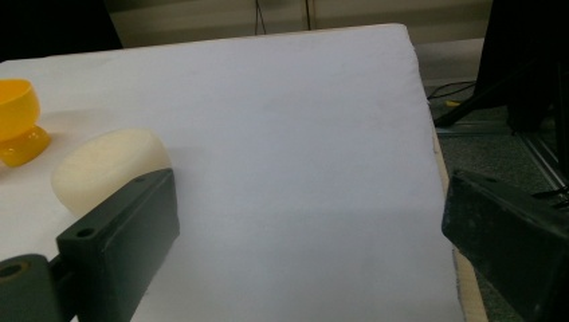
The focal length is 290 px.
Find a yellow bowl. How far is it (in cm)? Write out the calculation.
Pixel: (24, 138)
Edges: (24, 79), (24, 163)
Apparent span = 163 - 79 = 84 px
Physical span ≈ 7.4 cm
Distance from the camera = focal length × physical span / apparent span = 290 × 7.4 / 84 = 25.5 cm
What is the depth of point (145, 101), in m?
0.325
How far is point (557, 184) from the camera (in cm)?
97.9
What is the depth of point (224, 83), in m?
0.326
